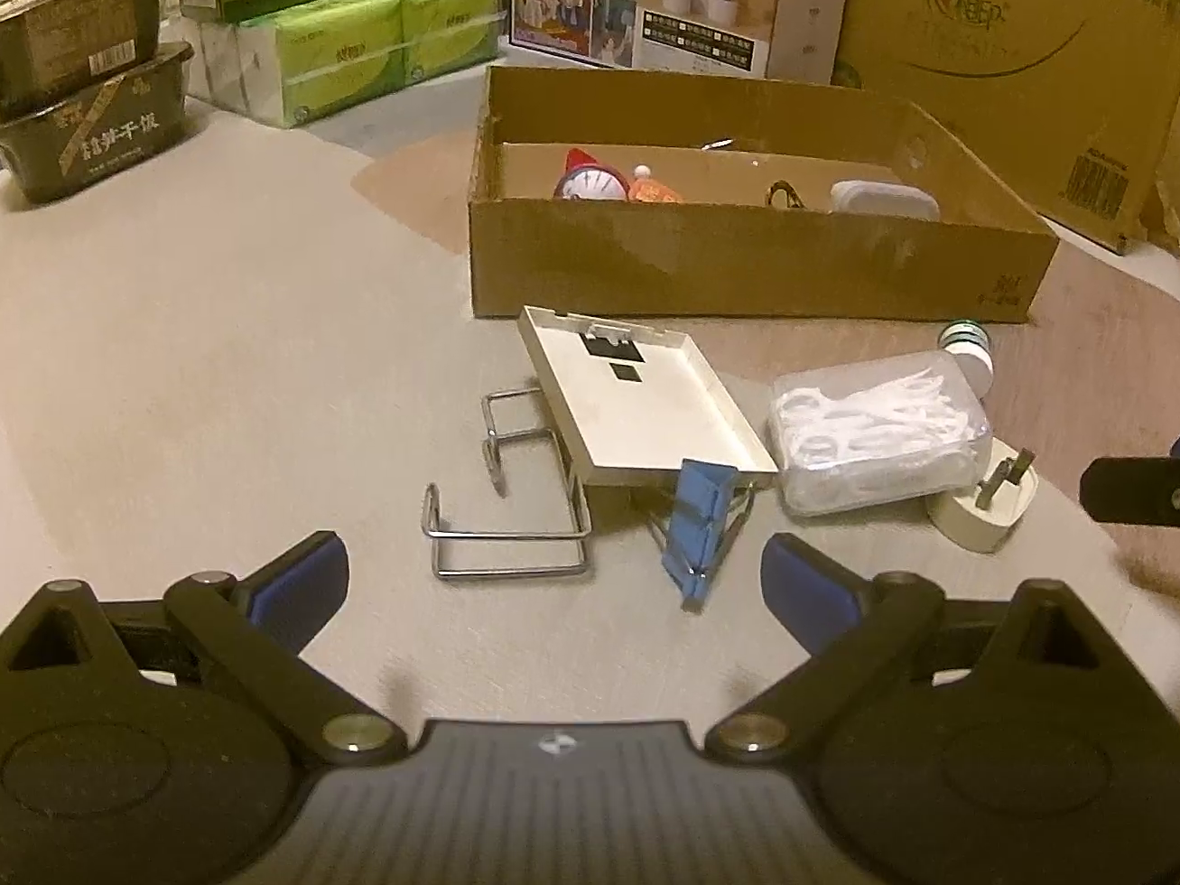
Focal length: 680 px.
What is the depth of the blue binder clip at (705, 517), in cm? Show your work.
Actual span: about 4.7 cm
Edge pixels: (681, 601), (722, 464)
Span in the image = sqrt((722 - 681)^2 + (601 - 464)^2) = 143 px
Distance = focal length * actual span / span in the image = 680 * 4.7 / 143 = 22.3 cm
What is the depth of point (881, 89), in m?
0.51
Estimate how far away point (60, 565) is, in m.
0.20
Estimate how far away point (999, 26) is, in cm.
40.6
